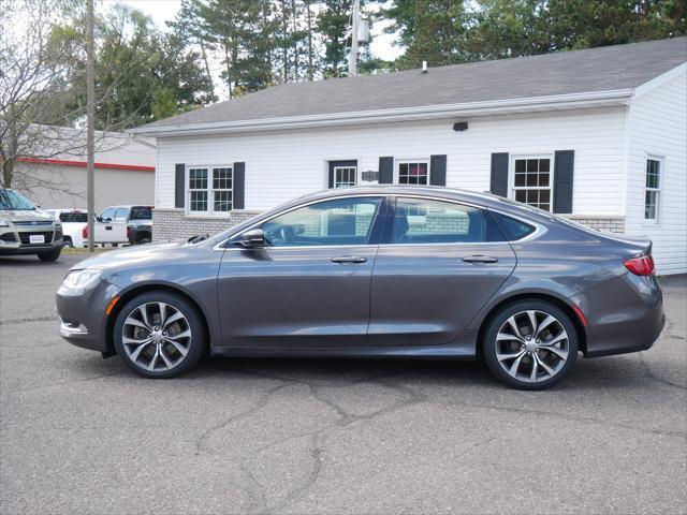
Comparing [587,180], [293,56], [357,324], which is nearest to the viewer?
[357,324]

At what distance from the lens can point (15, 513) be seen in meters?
3.44

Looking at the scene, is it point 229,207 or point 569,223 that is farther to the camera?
point 229,207

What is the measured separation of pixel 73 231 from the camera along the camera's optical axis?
25.5 meters

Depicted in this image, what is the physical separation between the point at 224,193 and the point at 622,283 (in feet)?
52.4

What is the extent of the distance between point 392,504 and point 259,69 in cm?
4897

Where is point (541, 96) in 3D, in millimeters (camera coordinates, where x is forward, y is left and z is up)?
(14750, -3932, 3208)

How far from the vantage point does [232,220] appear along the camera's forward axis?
19938mm

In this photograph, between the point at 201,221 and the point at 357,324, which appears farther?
the point at 201,221

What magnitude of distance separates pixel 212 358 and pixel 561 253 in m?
3.17

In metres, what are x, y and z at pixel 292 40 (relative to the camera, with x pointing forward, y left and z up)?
(48.66, 3.34, 14.24)

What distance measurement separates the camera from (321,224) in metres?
5.96

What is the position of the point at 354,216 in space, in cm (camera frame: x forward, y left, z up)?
(593, -9, 33)

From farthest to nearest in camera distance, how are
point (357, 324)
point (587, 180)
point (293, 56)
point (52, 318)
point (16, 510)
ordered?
point (293, 56), point (587, 180), point (52, 318), point (357, 324), point (16, 510)

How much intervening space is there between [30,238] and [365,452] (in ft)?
46.3

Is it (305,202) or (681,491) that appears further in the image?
(305,202)

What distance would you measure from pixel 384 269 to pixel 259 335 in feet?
3.64

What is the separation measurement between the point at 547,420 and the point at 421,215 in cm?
187

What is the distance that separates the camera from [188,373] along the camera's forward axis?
239 inches

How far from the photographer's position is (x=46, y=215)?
16938 mm

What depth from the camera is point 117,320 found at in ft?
19.4

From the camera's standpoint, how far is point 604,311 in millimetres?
5594

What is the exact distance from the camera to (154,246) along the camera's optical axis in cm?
625
